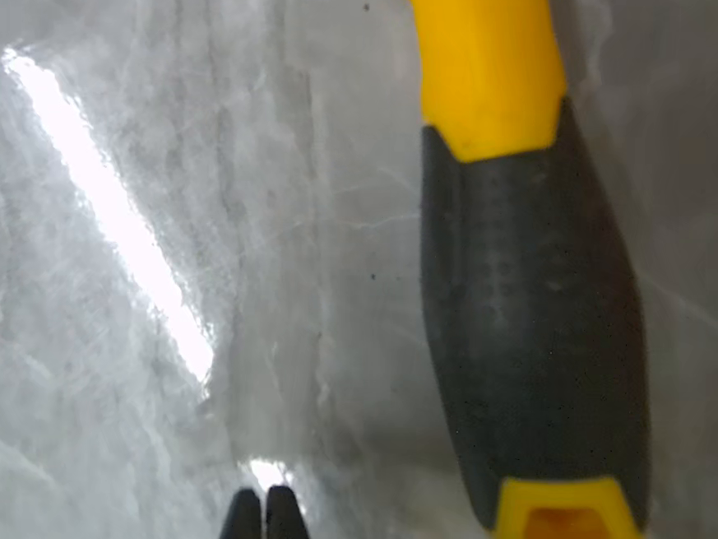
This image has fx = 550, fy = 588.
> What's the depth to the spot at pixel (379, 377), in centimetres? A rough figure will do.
12 centimetres
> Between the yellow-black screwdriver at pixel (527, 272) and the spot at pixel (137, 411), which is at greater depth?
the spot at pixel (137, 411)
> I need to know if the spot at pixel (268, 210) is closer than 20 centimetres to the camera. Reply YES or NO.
YES
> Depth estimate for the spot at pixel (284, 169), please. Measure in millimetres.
109 millimetres
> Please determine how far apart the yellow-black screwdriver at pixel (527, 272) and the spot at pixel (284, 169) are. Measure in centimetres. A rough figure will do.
5 centimetres
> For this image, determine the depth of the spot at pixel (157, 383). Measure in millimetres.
118 millimetres
